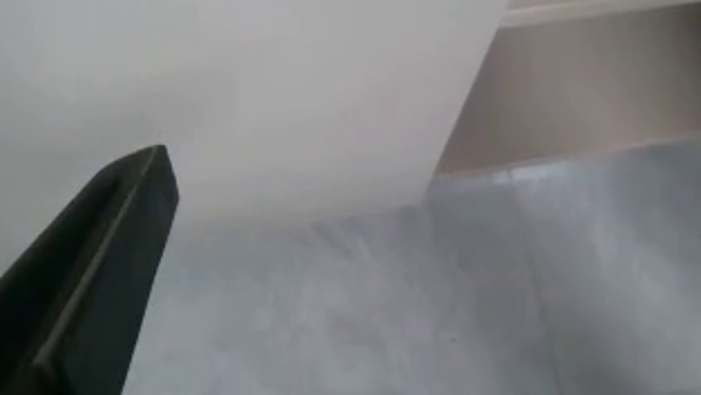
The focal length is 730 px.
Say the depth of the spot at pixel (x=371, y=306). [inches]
Depth: 30.3 inches.
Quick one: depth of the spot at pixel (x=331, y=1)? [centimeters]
About 30.1 centimeters.
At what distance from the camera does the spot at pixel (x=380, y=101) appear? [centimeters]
Roughly 42.3 centimeters.
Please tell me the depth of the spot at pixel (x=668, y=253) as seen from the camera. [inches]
Estimated at 31.5 inches.
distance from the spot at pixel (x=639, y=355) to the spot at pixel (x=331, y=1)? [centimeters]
About 61.6 centimeters, straight-line.
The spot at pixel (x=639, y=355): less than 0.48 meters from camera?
no
